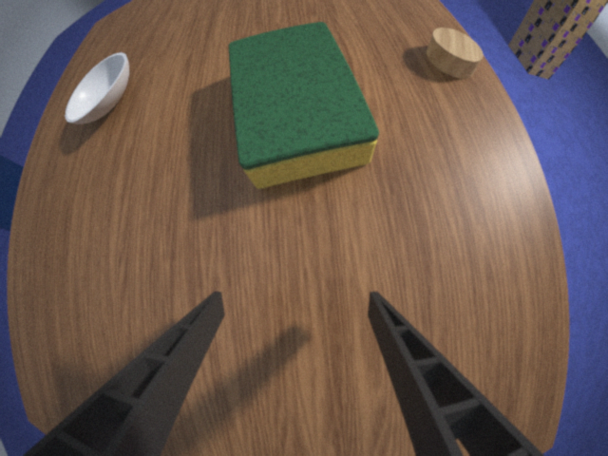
(1) quick check: the bowl at (98, 88) or the sponge at (296, 105) closer to cam?
Solution: The sponge.
(2) How far back from the lens is the point at (88, 233)?
Solution: ~15.7 cm.
(3) What is the distance between the camera and the cylinder at (454, 52)?
Solution: ~14.0 cm.
(4) How far off is the point at (394, 174) from whoever took this picture?
Solution: ~14.4 cm.
(5) Who is nearer to the camera, the point at (562, 294) or the point at (573, 156)?
Solution: The point at (562, 294).
(6) The point at (197, 56) — depth?
Solution: ~18.8 cm.
(7) distance camera the point at (224, 175)
Solution: ~15.4 cm.
(8) Between the point at (88, 233) and the cylinder at (454, 52), how far is it?
Solution: ~32.3 cm.
